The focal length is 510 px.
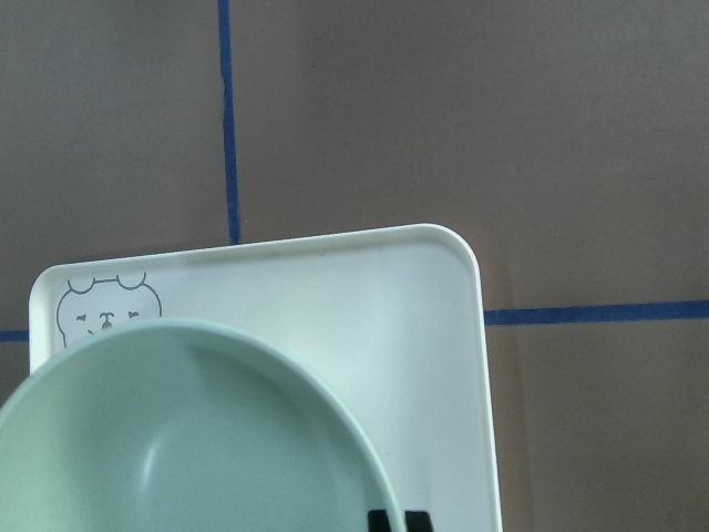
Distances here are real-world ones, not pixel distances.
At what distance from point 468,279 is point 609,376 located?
9.7cm

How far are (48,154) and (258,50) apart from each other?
0.228 m

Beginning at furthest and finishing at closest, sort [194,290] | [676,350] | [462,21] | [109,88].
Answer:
[109,88] > [194,290] > [462,21] > [676,350]

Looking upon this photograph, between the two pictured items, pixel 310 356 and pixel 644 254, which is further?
pixel 310 356

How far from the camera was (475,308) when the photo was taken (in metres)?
0.319

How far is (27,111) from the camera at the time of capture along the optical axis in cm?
47.9

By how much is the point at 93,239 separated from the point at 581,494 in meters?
0.413

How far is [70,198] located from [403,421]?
0.346 meters

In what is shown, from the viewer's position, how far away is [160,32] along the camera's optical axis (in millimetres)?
426

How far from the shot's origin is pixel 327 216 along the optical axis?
14.29 inches

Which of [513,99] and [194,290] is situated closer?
[513,99]

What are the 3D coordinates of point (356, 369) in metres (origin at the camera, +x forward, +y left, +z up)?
(0.346, 0.000, -0.071)

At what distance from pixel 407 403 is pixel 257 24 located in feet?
0.988

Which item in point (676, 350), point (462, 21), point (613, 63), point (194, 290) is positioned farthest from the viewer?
point (194, 290)

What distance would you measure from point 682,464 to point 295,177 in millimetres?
298

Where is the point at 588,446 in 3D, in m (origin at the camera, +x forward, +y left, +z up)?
(0.296, -0.135, -0.105)

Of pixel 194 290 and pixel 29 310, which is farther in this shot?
pixel 29 310

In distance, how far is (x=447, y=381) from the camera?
0.324m

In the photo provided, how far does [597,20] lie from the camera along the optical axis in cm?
30.9

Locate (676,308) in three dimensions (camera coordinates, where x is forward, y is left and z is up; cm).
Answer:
(28.5, -17.9, -2.5)

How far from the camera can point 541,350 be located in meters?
0.308

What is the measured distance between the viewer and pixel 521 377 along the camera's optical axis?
311 mm

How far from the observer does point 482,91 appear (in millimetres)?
330
